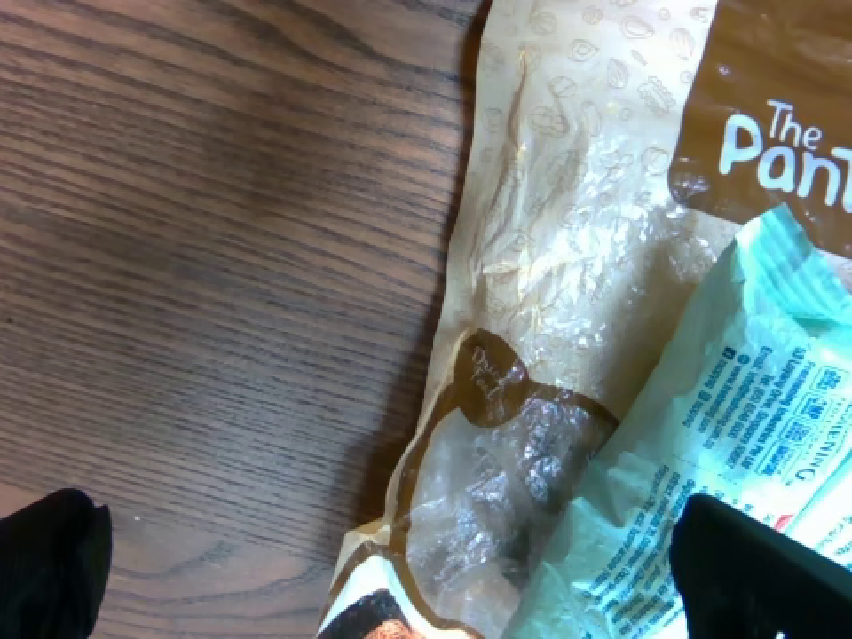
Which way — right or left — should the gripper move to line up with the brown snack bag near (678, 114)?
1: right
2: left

1

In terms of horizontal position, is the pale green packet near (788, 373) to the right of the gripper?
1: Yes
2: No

1

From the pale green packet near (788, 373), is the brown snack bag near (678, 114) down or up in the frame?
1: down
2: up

2

